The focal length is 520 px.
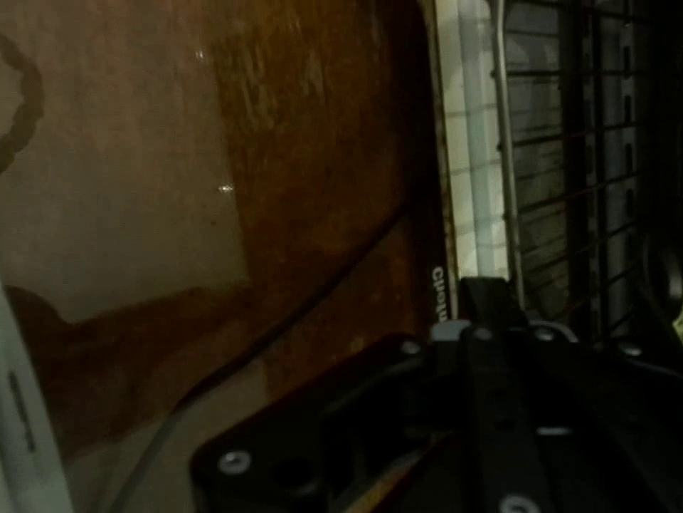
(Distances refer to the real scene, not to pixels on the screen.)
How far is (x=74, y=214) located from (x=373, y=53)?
12.6 centimetres

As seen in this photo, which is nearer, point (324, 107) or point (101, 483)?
point (101, 483)

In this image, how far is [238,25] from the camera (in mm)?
171

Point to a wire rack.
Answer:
[506, 143]

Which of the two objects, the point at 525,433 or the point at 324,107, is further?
the point at 324,107

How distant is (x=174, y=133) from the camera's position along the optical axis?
16.0 cm

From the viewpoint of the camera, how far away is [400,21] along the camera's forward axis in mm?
215

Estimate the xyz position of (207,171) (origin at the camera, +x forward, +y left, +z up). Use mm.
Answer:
(167, 42, 27)

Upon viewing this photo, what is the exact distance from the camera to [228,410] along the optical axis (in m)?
0.18

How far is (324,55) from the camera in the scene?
193mm

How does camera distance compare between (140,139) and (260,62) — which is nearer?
(140,139)

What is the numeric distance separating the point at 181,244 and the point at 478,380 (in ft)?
0.34

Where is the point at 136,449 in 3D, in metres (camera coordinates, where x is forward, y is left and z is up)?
(0.159, 0.060, -0.057)

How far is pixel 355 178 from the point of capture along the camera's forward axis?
206 mm

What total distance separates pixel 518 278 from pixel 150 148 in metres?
0.12

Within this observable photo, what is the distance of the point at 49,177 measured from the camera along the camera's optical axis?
5.54 inches

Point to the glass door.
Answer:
[125,185]

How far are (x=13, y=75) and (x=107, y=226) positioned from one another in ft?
0.14

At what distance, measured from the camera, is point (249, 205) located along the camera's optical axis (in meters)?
0.18
